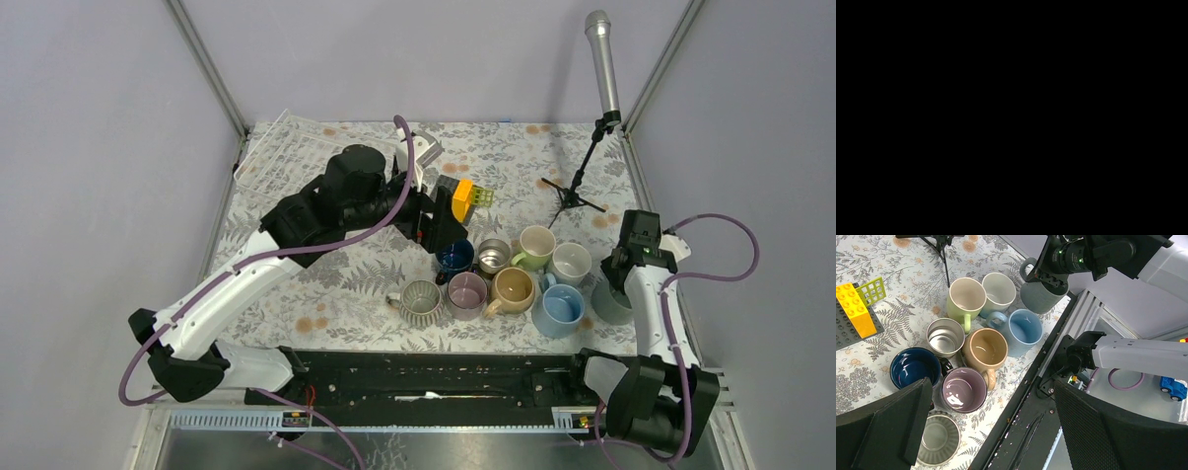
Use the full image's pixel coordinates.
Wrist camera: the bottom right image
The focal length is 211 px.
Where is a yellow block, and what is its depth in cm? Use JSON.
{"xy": [854, 308], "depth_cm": 35.9}
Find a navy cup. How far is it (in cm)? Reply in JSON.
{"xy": [914, 367], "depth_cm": 45.5}
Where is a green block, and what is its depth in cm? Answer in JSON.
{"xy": [871, 290], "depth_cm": 41.9}
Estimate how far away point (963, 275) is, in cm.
57.8
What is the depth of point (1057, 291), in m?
0.496
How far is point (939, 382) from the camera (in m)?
0.470
